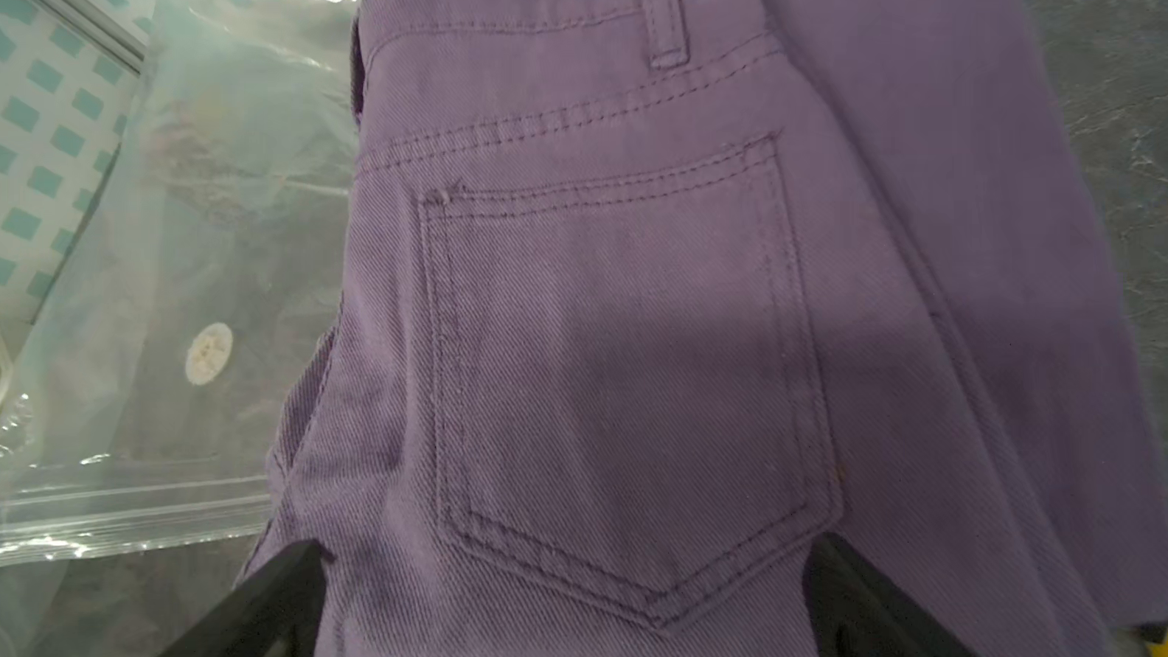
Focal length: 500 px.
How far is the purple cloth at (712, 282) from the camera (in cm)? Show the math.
Physical span ~ 23.8 cm
Edge pixels: (344, 270), (1118, 296)
Span in pixels = sqrt((1118 - 344)**2 + (296 - 270)**2) = 774 px
Distance = focal length * physical span / span in pixels = 500 * 23.8 / 774 = 15.4 cm
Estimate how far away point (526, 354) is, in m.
0.168
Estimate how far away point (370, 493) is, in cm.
16.7
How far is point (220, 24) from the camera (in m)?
0.490
